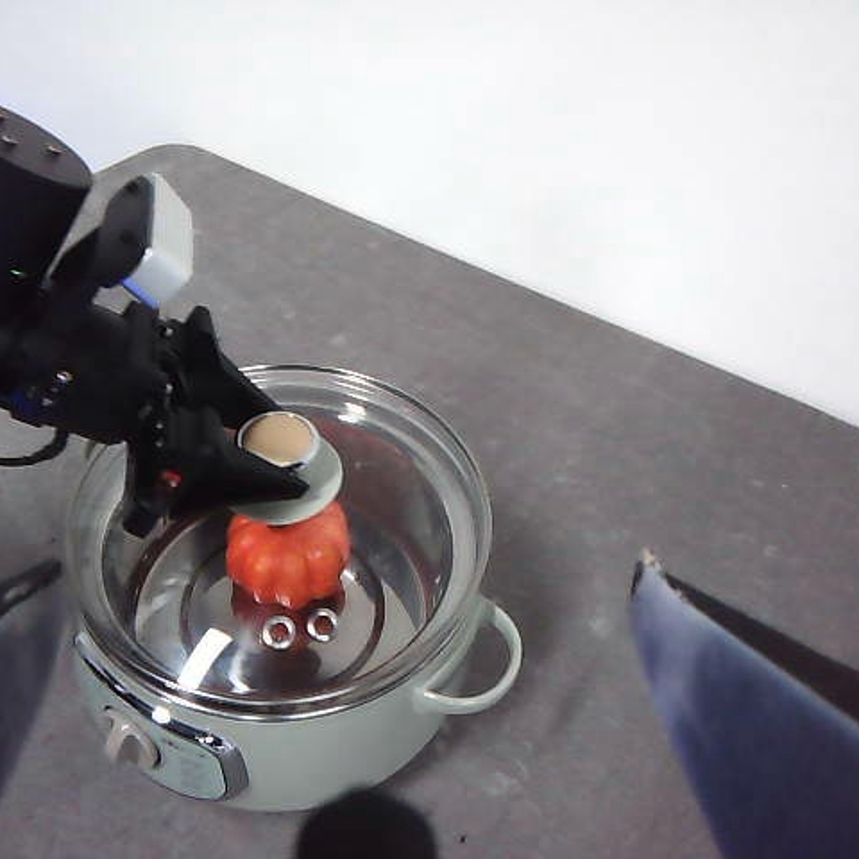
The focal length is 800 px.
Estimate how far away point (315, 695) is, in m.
0.397
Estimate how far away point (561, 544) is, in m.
0.638
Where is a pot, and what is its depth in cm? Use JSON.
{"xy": [357, 754], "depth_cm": 43.1}
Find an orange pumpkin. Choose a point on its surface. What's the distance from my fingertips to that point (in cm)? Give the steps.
Where the fingertips would meet: pixel (351, 582), depth ≈ 13.4 cm
Orange pumpkin: pixel (289, 557), depth ≈ 49.3 cm
Forward = object depth - fingertip depth = 49.3 - 13.4 = 35.9 cm
Right of the fingertips ≈ -3.9 cm
Down from the fingertips ≈ 5.4 cm
Straight-line distance = √(forward² + right² + down²) = √(35.9² + (-3.9)² + 5.4²) = 36.5 cm
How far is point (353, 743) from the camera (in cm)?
42.1
